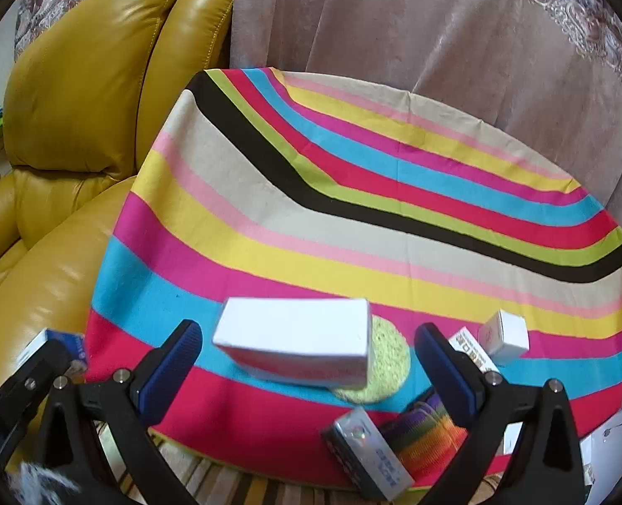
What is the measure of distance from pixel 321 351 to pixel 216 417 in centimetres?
10.8

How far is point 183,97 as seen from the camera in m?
0.221

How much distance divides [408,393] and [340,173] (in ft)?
1.117

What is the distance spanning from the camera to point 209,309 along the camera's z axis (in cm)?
21.4

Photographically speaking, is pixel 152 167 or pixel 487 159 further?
pixel 487 159

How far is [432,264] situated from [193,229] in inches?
11.03

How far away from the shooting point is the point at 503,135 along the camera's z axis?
0.437m

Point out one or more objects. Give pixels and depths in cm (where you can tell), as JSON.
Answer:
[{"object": "rainbow coil", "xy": [426, 434], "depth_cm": 12.7}, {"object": "pink curtain", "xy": [430, 42], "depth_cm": 34.6}, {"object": "green round coaster", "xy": [389, 363], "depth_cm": 18.3}, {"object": "small white cube box", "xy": [505, 332], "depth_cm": 18.0}, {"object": "printed box", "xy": [470, 348]}, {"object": "striped tablecloth", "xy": [347, 196], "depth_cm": 37.8}]

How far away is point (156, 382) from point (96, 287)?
0.559 feet

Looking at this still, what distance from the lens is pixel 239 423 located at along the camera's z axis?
5.89 inches

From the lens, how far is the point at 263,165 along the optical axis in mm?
310

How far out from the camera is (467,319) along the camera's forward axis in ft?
0.785

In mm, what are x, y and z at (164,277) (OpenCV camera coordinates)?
(-141, 25, 218)

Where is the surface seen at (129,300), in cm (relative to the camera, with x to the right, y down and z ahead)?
(-16.4, 4.4, 18.8)

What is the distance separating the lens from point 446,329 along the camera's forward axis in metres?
0.228

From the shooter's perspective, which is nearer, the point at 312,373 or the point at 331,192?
the point at 312,373

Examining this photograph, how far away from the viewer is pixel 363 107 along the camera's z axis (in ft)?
1.520

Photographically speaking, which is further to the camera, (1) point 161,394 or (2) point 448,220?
(2) point 448,220
